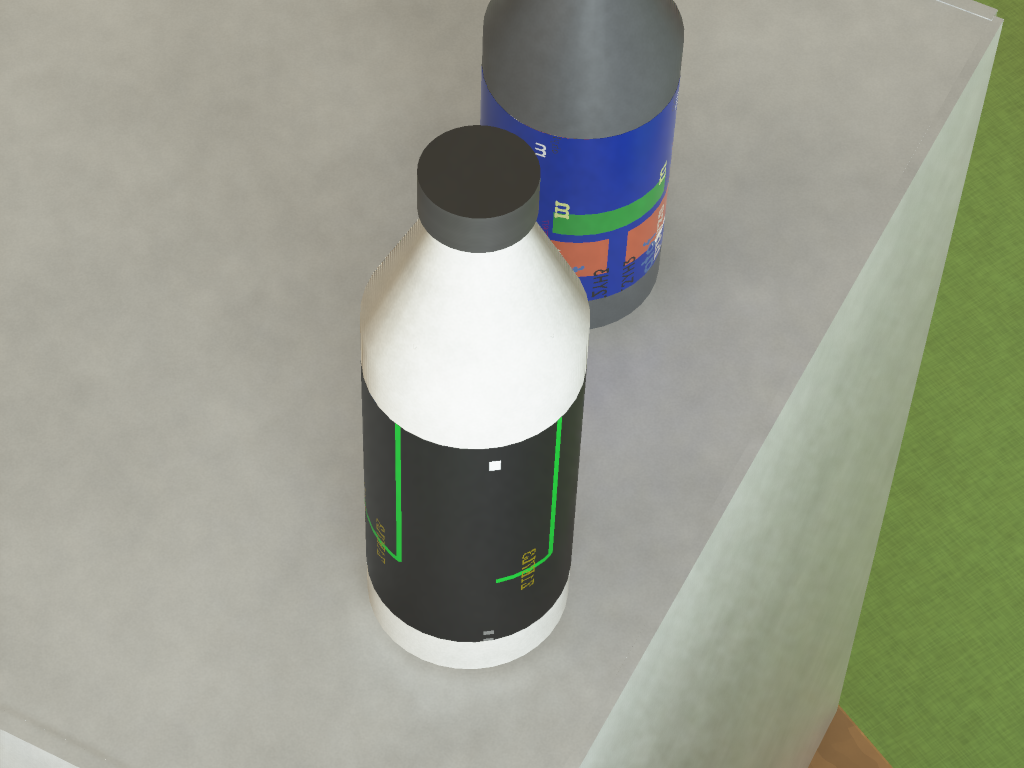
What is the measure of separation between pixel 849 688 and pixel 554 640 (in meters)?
1.622

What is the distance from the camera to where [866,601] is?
2.445 m

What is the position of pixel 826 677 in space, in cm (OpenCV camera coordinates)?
(14.3, 13.3, 124.9)

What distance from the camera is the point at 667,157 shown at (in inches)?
32.83

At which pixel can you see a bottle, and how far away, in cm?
(472, 410), 69.6 cm

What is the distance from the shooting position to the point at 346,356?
2.836 feet

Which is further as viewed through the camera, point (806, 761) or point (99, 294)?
point (806, 761)

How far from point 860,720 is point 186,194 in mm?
1565

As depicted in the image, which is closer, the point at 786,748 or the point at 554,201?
the point at 554,201

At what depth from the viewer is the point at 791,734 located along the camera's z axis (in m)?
1.212

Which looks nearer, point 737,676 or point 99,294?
point 99,294

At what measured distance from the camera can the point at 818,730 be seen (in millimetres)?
1305

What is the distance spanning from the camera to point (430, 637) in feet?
2.585

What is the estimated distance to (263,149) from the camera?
915 mm

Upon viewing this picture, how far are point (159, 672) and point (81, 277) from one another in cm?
15.0

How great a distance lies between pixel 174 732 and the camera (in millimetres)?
783

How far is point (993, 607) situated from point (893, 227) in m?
1.577

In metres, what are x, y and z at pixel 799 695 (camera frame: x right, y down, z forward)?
(0.123, 0.134, 1.184)
